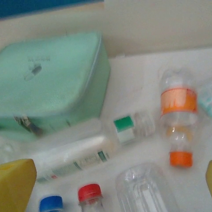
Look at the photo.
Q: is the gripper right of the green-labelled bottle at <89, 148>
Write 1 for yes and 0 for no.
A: 1
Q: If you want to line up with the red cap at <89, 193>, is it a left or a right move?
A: left
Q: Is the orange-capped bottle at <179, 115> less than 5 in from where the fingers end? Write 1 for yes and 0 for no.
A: 0
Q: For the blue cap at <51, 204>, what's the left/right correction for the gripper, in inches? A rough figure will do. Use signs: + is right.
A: -4
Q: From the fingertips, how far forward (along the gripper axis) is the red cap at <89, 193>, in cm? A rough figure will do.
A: 8
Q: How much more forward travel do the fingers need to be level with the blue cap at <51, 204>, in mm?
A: 75
